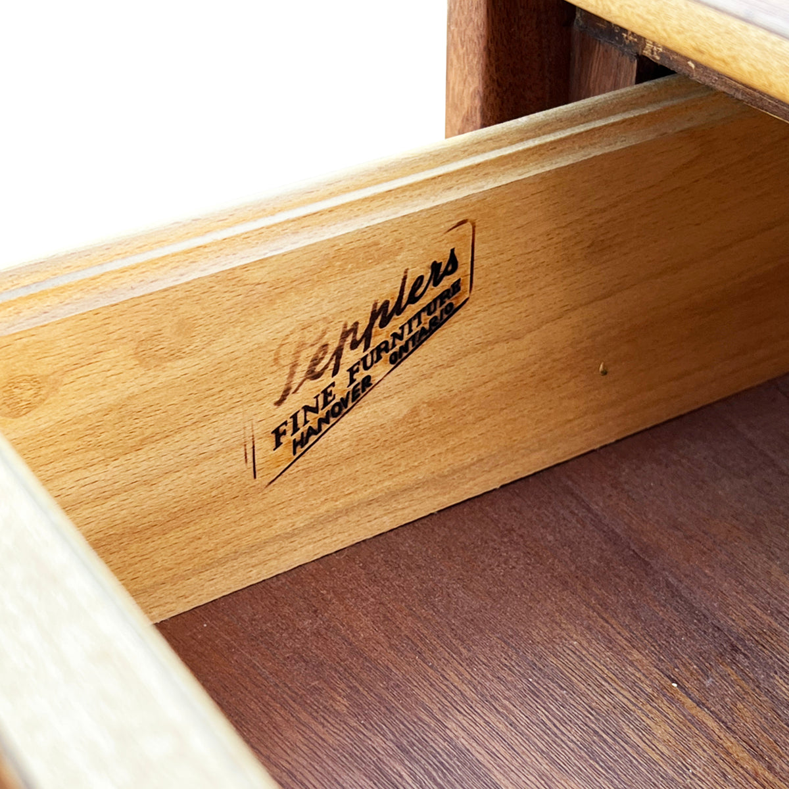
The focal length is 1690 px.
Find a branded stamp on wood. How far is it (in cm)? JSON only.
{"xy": [364, 352], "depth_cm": 33.8}
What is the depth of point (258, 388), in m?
0.33
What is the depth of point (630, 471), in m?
0.39
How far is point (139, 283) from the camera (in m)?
0.30
